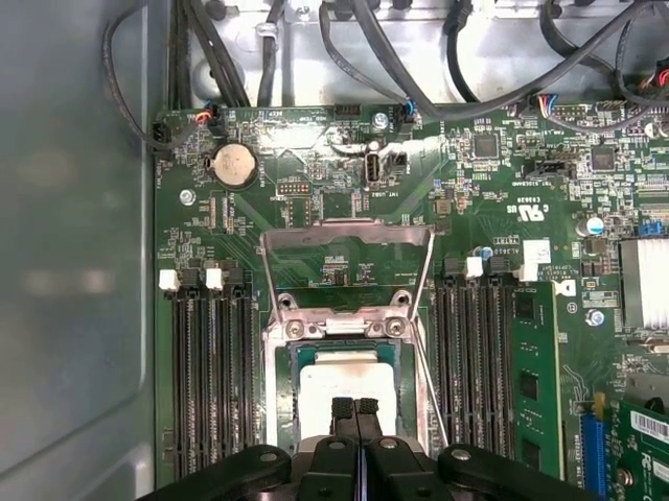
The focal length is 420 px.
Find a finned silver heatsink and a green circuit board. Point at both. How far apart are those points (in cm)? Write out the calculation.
Finned silver heatsink: at (644, 256), depth ≈ 18.7 cm
Green circuit board: at (505, 182), depth ≈ 20.2 cm
Offset across the image ≈ 6.8 cm
Depth offset = 20.2 − 18.7 = 1.5 cm
Straight-line distance = √(offset across the image² + depth offset²) = √(6.8² + 1.5²) = 7.0 cm
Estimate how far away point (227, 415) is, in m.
0.193
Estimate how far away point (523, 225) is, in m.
0.201
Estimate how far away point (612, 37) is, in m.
0.204
